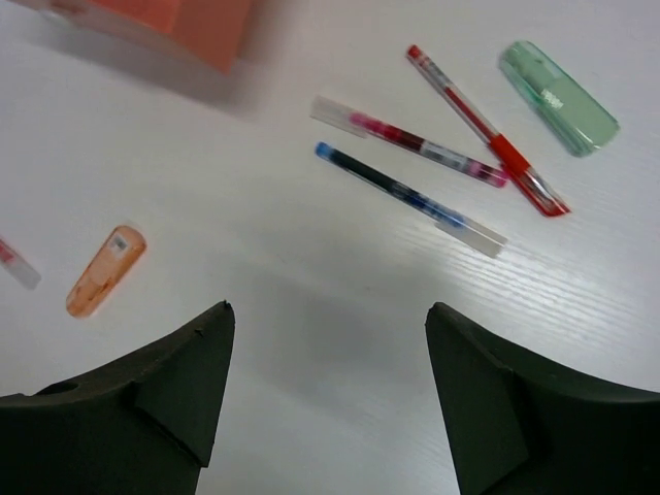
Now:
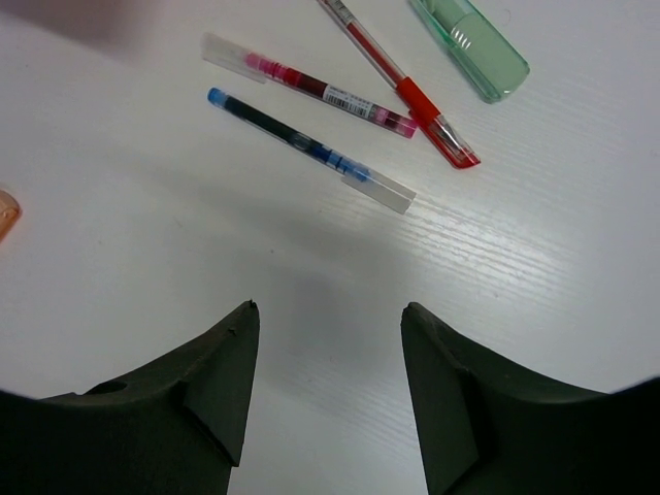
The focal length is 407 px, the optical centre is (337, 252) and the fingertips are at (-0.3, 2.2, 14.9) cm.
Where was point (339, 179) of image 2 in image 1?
[433, 225]
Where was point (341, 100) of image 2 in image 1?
[438, 154]
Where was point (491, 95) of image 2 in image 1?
[581, 150]
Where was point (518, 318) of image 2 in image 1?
[609, 362]
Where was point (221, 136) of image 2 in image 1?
[325, 184]
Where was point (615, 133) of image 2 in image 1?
out of view
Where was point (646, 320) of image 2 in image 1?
out of view
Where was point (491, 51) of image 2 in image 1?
[581, 110]
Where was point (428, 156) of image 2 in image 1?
[518, 204]
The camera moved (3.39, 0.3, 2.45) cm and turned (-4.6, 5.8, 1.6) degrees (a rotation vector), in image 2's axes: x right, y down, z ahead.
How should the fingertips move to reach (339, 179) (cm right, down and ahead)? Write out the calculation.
Match in image 1: (433, 225)
Lens distortion: small
Without the rotation = (433, 225) rotated by (4.6, -5.8, -1.6) degrees = (390, 191)
Shift in x = 390 - 339 = 51 px
Pixels from centre = 390 - 337 = 53 px
Depth = (focal length * move right - pixels from centre * move ahead) / shift = (407 * 3.39 - 53 * 2.45) / 51 = (1379.73 - 129.85) / 51 = 1249.88 / 51 = 24.5 cm
Right of the camera = (x - centre x) * depth / focal length = (339 - 337) * 24.5 / 407 = 0.1 cm
Down from the camera = (y - centre y) * depth / focal length = (179 - 252) * 24.5 / 407 = -4.4 cm
Offset = (right, down, depth) - fingertips = (0.1, -4.4, 24.5) - (-0.3, 2.2, 14.9) = (0.4, -6.6, 9.6) cm
Would the fingertips close on that exact spot? no
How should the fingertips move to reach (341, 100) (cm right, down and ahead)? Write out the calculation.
Match in image 1: (438, 154)
Lens distortion: small
Without the rotation = (438, 154) rotated by (4.6, -5.8, -1.6) degrees = (394, 119)
Shift in x = 394 - 341 = 53 px
Pixels from centre = 394 - 337 = 57 px
Depth = (focal length * move right - pixels from centre * move ahead) / shift = (407 * 3.39 - 57 * 2.45) / 53 = (1379.73 - 139.65) / 53 = 1240.08 / 53 = 23.4 cm
Right of the camera = (x - centre x) * depth / focal length = (341 - 337) * 23.4 / 407 = 0.2 cm
Down from the camera = (y - centre y) * depth / focal length = (100 - 252) * 23.4 / 407 = -8.7 cm
Offset = (right, down, depth) - fingertips = (0.2, -8.7, 23.4) - (-0.3, 2.2, 14.9) = (0.5, -10.9, 8.5) cm
Would the fingertips close on that exact spot? no
